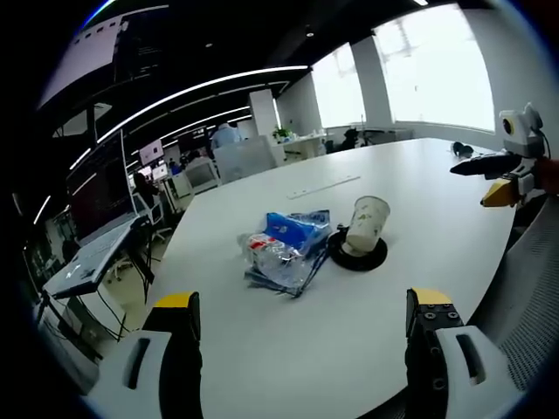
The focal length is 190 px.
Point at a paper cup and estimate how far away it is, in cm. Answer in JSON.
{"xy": [371, 213], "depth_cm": 28.8}
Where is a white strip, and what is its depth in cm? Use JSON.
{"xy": [175, 95], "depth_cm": 276.1}
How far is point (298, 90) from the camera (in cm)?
465.2
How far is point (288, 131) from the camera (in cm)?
352.5
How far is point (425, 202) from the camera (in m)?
0.408
